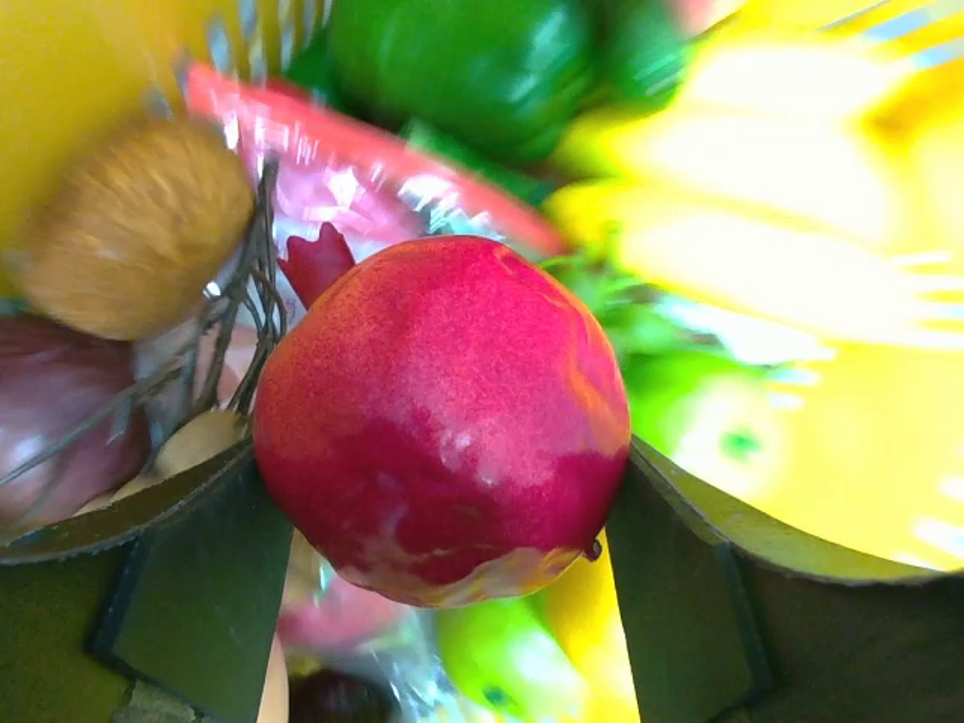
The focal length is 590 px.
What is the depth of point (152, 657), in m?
0.078
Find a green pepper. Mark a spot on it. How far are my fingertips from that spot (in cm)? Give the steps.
Where the fingertips would meet: pixel (456, 435), depth ≈ 14.9 cm
Green pepper: pixel (497, 71), depth ≈ 19.8 cm
Ahead = object depth - fingertip depth = 19.8 - 14.9 = 4.9 cm
Right of the fingertips ≈ 1.2 cm
Down from the fingertips ≈ -11.7 cm
Distance = √(ahead² + right² + down²) = √(4.9² + 1.2² + (-11.7)²) = 12.7 cm
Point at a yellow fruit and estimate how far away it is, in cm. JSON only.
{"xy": [580, 609], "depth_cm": 20.5}
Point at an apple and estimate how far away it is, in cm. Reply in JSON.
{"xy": [503, 661], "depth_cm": 22.3}
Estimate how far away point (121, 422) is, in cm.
16.2
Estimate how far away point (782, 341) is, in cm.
25.0
